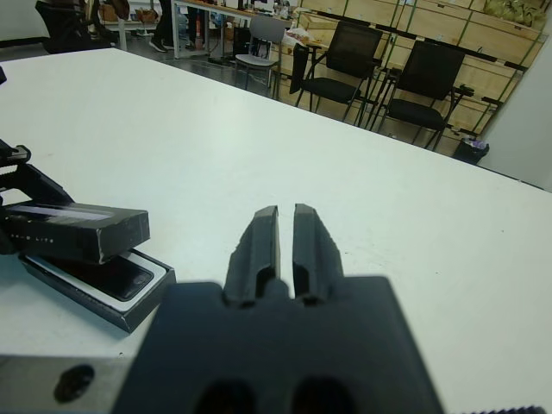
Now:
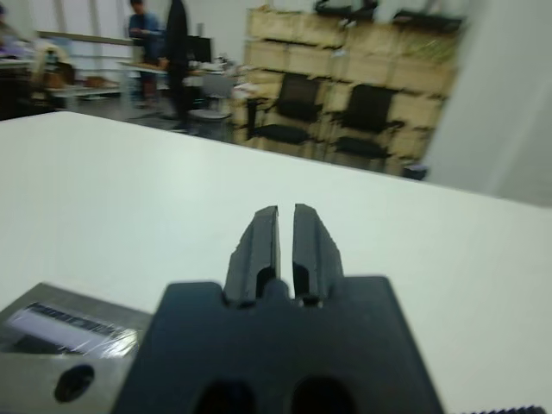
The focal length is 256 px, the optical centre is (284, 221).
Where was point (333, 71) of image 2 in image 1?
[397, 21]
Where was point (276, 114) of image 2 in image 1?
[326, 66]
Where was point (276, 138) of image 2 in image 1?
[323, 94]
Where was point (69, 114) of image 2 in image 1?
[117, 52]
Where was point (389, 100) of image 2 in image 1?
[458, 62]
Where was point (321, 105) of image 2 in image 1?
[378, 60]
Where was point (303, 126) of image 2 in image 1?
[353, 83]
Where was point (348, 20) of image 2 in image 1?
out of view
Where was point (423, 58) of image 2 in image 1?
[506, 17]
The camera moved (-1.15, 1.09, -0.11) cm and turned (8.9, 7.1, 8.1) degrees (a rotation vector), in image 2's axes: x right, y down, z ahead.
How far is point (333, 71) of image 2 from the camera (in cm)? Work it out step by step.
In image 1: (397, 21)
Lens distortion: small
Without the rotation = (397, 21) rotated by (-8.9, -7.1, -8.1) degrees = (330, 75)
Disparity in y = 75 - 71 = 4 px, too small to triangulate
Depth by eye ~ 240.8 cm
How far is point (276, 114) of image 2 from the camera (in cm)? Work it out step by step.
In image 1: (326, 66)
Lens distortion: small
Without the rotation = (326, 66) rotated by (-8.9, -7.1, -8.1) degrees = (274, 115)
Disparity in x = 274 - 276 = -2 px, too small to triangulate
Depth by eye ~ 250.6 cm
